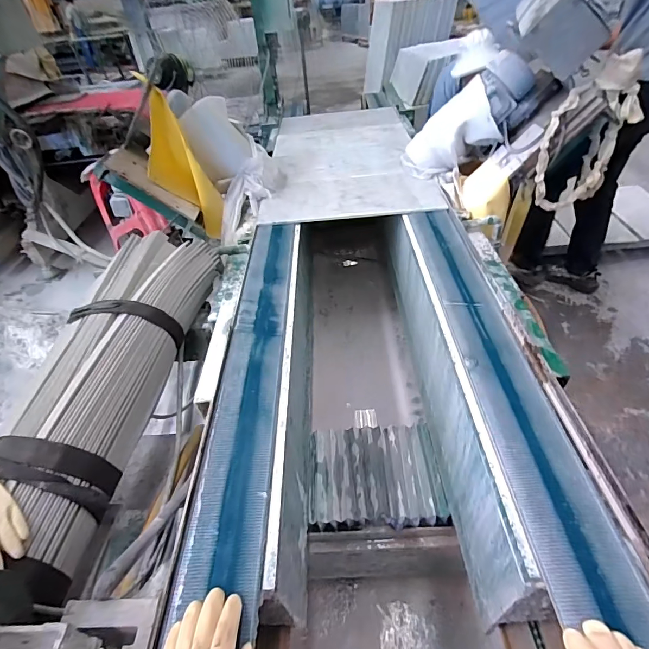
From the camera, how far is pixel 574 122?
106.1 cm

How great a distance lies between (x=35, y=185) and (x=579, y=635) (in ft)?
8.197

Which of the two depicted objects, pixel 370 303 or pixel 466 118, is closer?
pixel 466 118

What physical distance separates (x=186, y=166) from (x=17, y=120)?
1.162m

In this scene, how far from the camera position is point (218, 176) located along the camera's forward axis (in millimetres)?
1271

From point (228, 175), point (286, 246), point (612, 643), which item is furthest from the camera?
point (228, 175)

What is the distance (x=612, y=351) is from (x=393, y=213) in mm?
1204

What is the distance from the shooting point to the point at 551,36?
94.2 cm

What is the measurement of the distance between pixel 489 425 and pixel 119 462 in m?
0.726

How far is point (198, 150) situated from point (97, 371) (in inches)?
29.07

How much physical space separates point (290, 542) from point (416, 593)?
67.5 centimetres

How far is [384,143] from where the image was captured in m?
1.593

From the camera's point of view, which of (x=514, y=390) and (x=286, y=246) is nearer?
(x=514, y=390)

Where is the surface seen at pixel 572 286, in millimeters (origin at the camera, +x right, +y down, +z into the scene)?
(1235, -191, 1947)

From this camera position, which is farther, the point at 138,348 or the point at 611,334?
the point at 611,334

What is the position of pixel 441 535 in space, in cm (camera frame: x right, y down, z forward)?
(28.2, 50.8, 93.9)

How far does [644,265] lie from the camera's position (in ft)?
6.711

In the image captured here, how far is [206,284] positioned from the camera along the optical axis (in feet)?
3.662

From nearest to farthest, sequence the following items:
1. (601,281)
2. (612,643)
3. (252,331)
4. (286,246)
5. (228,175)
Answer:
1. (612,643)
2. (252,331)
3. (286,246)
4. (228,175)
5. (601,281)

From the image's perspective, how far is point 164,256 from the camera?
109.7 cm

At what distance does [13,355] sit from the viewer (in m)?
1.717

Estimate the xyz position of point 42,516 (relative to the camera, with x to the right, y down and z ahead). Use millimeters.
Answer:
(-479, 327, 663)

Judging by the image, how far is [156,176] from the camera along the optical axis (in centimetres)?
120.5
